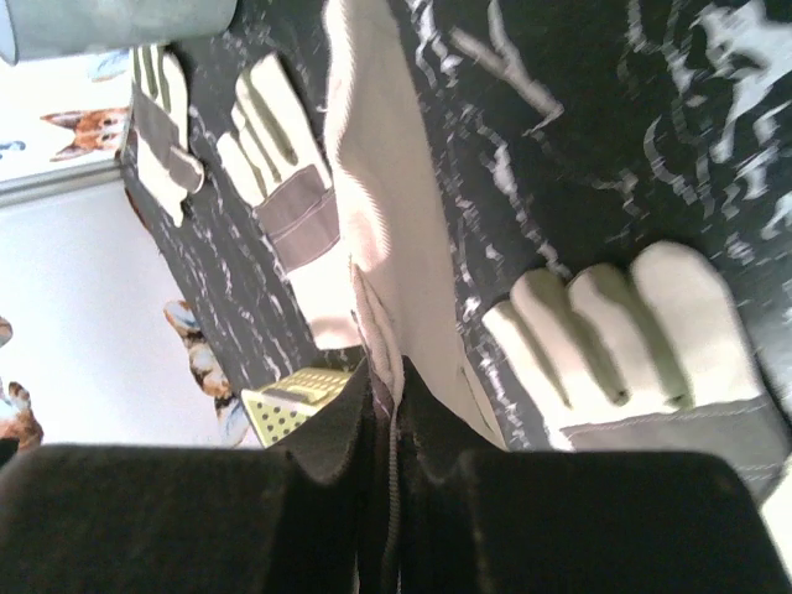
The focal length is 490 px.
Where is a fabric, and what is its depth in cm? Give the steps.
Position in the image: (274, 161)
Edge pixels: (239, 80), (350, 346)
Apparent size = sqrt((350 - 239)^2 + (346 - 80)^2) = 288 px
True size ≈ 25.9 cm
Depth = focal length * true size / apparent size = 490 * 25.9 / 288 = 44.1 cm
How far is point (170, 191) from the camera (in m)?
0.655
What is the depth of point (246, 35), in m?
0.410
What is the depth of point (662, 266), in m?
0.227
